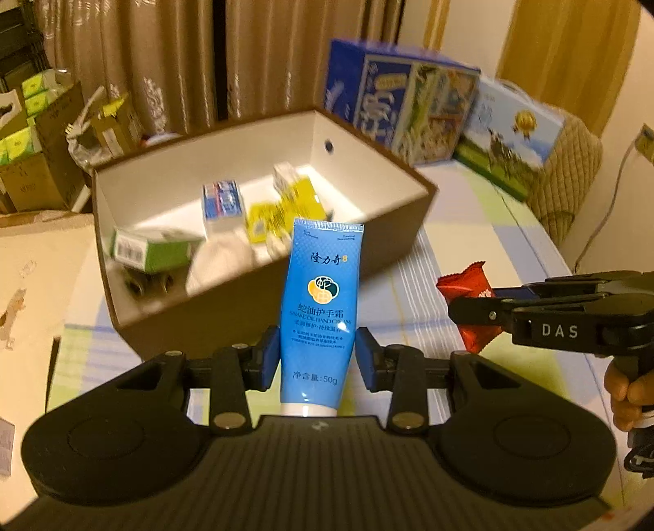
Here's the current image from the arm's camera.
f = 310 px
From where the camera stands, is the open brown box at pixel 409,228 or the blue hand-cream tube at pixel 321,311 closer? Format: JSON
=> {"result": "blue hand-cream tube"}
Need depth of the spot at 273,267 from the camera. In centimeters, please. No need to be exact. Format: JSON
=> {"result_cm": 23}
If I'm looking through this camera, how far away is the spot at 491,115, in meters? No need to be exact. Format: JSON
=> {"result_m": 0.49}
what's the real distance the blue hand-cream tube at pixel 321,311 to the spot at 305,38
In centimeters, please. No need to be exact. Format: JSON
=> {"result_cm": 141}
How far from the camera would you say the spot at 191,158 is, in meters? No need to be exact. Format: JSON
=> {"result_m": 0.37}
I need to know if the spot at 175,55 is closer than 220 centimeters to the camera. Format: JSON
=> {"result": true}
